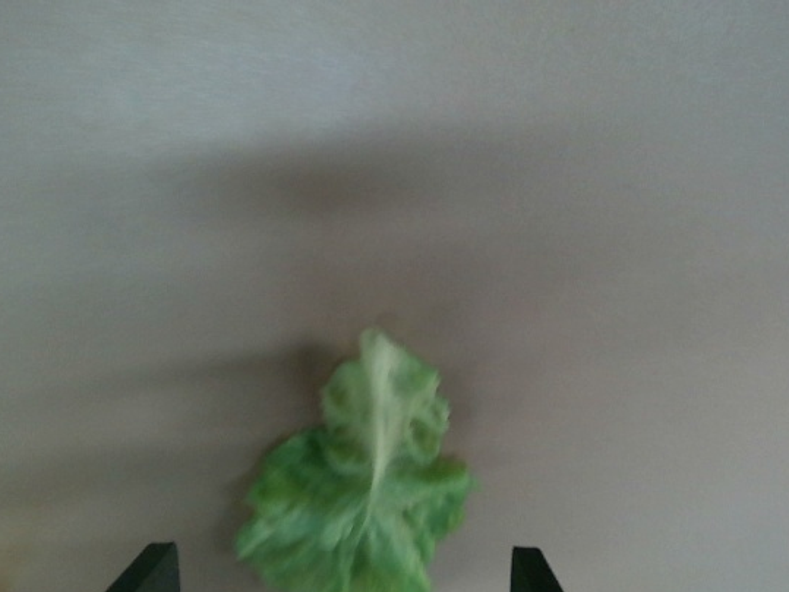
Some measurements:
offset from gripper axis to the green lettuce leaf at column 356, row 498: left 0.1 in and down 1.0 in
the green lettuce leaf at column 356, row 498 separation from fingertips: 4.7 in
